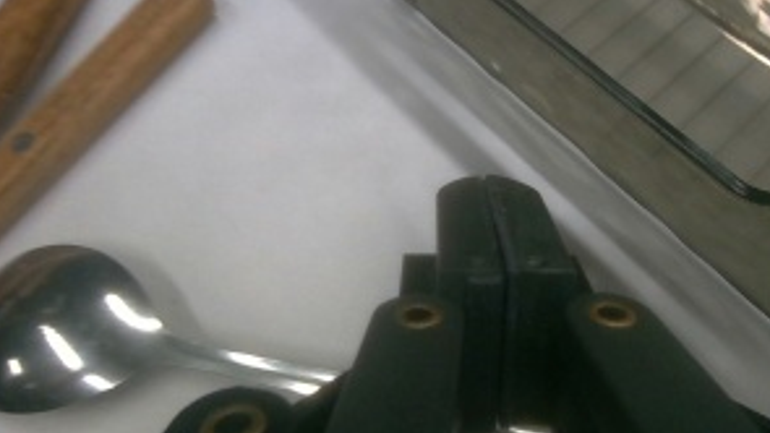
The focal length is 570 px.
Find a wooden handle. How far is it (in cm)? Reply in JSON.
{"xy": [50, 136], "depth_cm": 13.9}
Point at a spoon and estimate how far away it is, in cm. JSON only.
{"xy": [66, 332], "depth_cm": 12.5}
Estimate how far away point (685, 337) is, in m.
0.124
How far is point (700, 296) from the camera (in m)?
0.128
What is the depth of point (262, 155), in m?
0.147
